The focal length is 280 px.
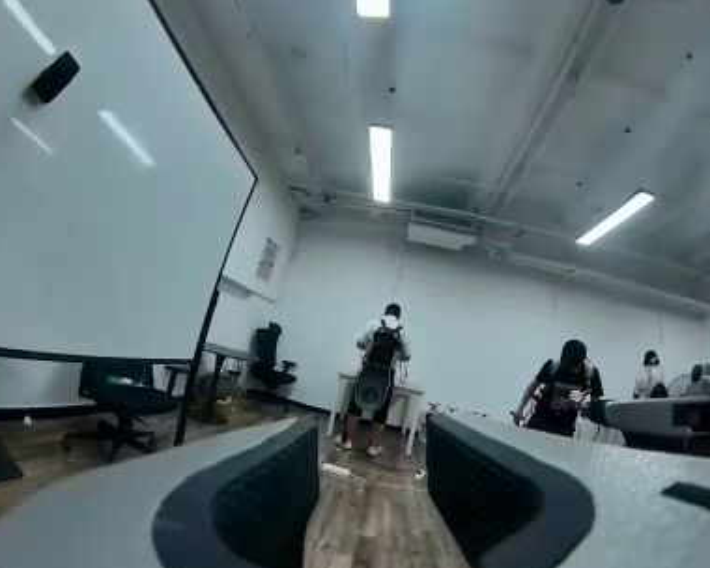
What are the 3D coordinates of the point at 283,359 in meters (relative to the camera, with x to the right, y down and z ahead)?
(-1.191, 1.250, 4.540)

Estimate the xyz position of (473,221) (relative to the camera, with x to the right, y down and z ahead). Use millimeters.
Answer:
(1742, -925, 3900)

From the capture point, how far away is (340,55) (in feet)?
7.29

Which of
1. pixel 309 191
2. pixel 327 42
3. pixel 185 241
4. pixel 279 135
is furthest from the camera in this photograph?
pixel 309 191

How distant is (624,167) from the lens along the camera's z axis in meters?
2.65

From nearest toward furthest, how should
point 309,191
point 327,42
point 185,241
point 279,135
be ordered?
point 185,241
point 327,42
point 279,135
point 309,191

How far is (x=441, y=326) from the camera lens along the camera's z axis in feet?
14.66

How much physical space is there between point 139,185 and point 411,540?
2.22 meters

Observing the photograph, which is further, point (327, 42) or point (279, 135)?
point (279, 135)

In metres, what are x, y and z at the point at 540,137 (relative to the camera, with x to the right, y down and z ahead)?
(2.023, -1.615, 2.526)

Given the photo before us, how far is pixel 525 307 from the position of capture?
173.31 inches

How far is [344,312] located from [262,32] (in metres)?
3.90

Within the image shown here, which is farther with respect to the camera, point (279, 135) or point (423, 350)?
point (423, 350)

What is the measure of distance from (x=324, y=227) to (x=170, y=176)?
14.293 feet

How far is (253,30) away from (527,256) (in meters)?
4.41

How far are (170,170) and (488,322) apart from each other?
4.69m

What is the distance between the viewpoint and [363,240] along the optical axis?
496.4 centimetres

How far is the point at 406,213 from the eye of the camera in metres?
4.37

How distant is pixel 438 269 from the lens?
185.52 inches

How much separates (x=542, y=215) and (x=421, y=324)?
2815 mm

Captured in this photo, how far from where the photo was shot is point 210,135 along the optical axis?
0.93 meters

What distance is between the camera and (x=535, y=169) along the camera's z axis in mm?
3266

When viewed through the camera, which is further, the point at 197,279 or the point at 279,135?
the point at 279,135
